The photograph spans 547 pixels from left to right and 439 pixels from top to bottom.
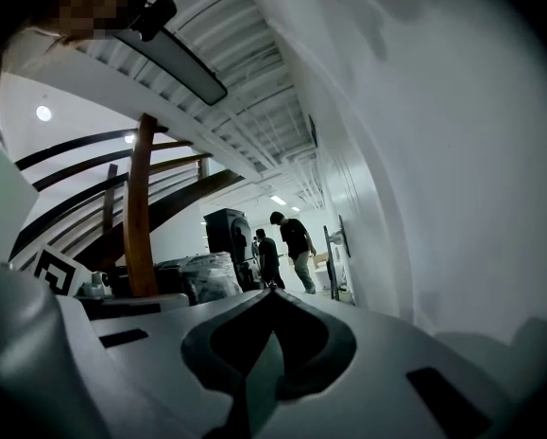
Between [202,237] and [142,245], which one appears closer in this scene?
[142,245]

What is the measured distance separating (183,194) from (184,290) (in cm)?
89.2

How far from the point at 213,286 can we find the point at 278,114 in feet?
6.662

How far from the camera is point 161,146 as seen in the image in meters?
1.013

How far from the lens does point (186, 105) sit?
3.632 feet

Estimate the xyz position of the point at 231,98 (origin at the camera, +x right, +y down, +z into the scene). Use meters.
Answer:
(-0.364, -1.053, 1.000)

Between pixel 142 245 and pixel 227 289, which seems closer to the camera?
pixel 142 245

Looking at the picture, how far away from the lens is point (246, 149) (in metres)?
2.154

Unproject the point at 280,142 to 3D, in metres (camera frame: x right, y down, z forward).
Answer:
(0.103, -1.209, 2.072)

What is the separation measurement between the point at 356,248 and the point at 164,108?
189.4cm

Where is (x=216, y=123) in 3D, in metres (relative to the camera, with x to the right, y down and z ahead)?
(-0.607, -1.025, 1.296)

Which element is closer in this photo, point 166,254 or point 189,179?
point 166,254

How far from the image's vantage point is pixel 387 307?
1.022 feet

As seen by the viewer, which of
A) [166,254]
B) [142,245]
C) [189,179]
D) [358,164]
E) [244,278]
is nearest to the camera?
[358,164]

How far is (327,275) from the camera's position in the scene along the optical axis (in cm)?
284.1

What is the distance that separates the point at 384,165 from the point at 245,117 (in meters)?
1.510

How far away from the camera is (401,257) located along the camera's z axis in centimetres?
21.4

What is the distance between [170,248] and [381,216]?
299.5 cm

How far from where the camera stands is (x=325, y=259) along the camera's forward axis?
155.01 inches

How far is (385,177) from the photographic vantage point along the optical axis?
215mm

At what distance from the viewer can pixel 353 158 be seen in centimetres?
36.2

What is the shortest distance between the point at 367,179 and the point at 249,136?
1.572 m

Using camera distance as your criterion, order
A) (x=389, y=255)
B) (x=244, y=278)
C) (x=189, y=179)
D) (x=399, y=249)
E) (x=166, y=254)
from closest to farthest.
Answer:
(x=399, y=249), (x=389, y=255), (x=244, y=278), (x=166, y=254), (x=189, y=179)
